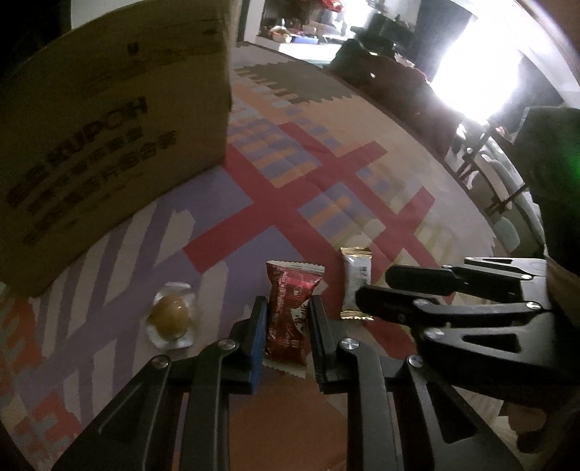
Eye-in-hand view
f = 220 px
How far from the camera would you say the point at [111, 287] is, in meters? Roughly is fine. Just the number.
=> 0.12
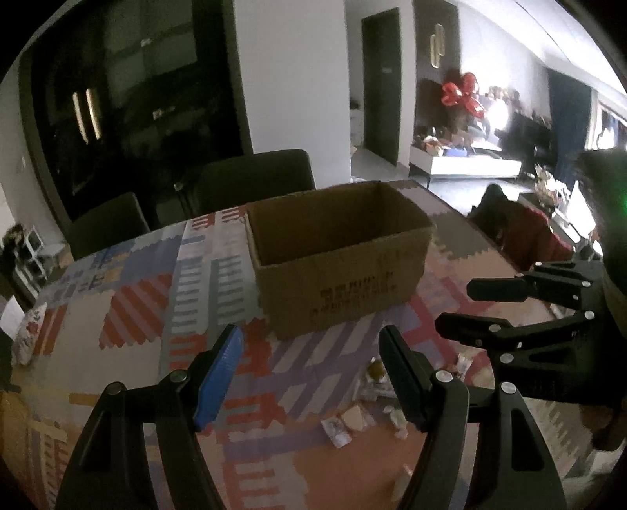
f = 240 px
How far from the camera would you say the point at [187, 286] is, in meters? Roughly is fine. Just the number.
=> 0.44
